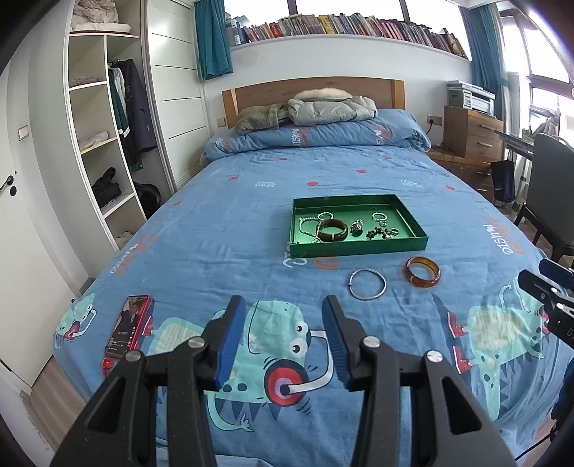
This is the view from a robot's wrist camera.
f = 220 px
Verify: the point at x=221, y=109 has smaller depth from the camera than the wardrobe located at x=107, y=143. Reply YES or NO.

NO

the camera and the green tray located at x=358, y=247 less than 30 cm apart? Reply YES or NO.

NO

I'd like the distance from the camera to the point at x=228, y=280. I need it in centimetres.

41.8 cm

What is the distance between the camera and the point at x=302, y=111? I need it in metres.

1.212 m

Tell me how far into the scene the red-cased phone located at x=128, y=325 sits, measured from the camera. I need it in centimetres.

34.8 cm

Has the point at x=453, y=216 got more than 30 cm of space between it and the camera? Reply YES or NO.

YES

